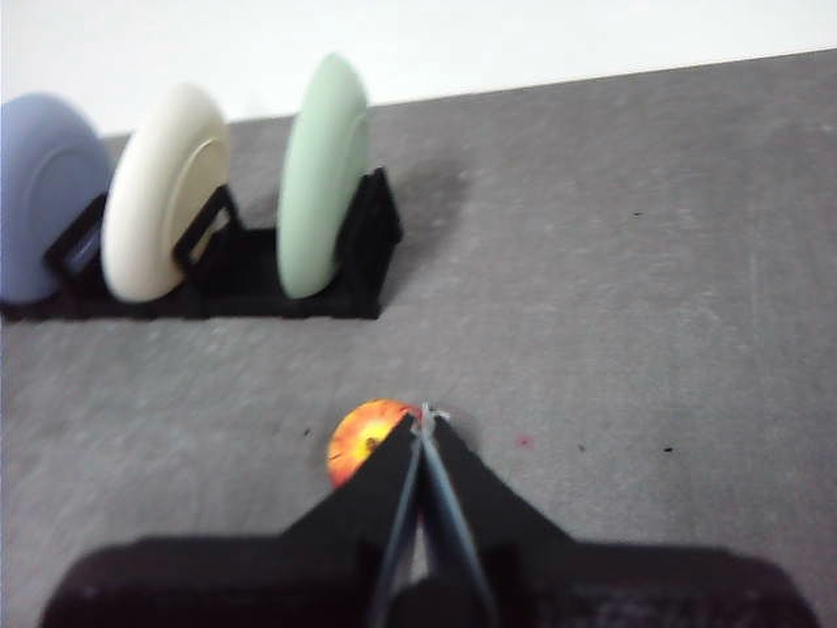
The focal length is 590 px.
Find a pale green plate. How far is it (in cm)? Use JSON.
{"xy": [321, 172], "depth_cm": 39.6}
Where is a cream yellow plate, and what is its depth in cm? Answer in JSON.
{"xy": [161, 192], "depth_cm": 44.4}
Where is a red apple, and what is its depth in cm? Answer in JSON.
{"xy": [360, 441], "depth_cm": 34.7}
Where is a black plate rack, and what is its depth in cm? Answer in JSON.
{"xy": [338, 283], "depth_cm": 50.1}
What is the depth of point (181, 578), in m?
0.053
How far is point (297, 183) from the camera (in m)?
0.387
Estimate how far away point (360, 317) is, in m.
0.507
